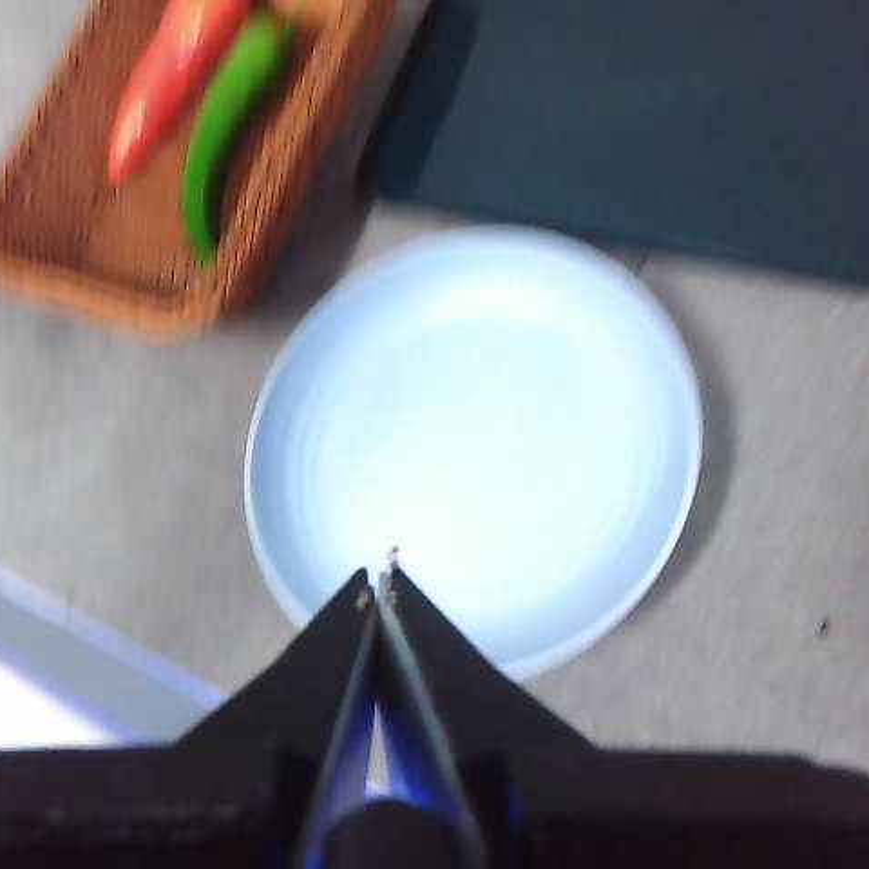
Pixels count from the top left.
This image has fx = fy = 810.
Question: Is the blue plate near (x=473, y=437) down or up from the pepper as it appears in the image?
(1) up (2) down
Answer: (2)

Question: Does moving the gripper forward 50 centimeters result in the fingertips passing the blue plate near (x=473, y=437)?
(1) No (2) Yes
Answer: (2)

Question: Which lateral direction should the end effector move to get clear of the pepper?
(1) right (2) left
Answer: (1)

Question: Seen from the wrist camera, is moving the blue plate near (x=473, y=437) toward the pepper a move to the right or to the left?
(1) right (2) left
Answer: (2)

